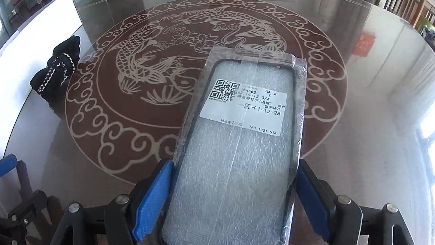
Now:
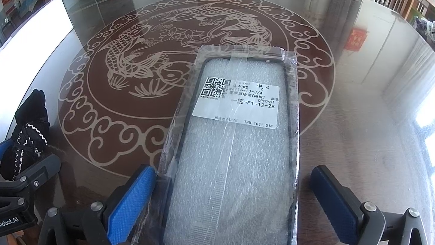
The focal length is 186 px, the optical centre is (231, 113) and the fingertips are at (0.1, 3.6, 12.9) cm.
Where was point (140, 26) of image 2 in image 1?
[151, 27]
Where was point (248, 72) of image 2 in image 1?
[257, 77]
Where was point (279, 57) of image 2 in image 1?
[290, 64]
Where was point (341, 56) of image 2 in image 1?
[348, 60]
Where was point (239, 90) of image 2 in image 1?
[247, 94]
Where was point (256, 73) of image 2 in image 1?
[266, 79]
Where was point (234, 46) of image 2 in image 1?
[247, 52]
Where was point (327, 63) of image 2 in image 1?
[340, 75]
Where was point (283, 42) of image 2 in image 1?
[297, 52]
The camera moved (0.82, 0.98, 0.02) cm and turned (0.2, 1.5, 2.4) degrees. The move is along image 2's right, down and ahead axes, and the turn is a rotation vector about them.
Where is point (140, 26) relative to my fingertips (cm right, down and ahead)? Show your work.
Same point in image 1: (151, 27)
Lens distortion: too large to triangulate
Depth: about 23.7 cm
Right of the camera: about -14.0 cm
Down from the camera: about -13.4 cm
Offset = (right, down, depth) - fingertips = (-14.0, -13.4, 23.7) - (0.1, 3.6, 12.9) = (-14.1, -17.0, 10.8) cm
Between the fingers? no
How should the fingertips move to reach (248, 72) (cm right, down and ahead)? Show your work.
Same point in image 1: (257, 77)
Lens distortion: small
With the camera's turn undone = (257, 77) rotated by (-0.2, -1.5, -2.4) degrees = (251, 77)
Parallax in y = 77 - 72 = 5 px, too small to triangulate
Depth: about 15.1 cm
Right of the camera = (x - centre x) * depth / focal length = (248 - 231) * 15.1 / 186 = 1.4 cm
Down from the camera = (y - centre y) * depth / focal length = (72 - 113) * 15.1 / 186 = -3.3 cm
Offset = (right, down, depth) - fingertips = (1.4, -3.3, 15.1) - (0.1, 3.6, 12.9) = (1.3, -6.9, 2.2) cm
Between the fingers? no
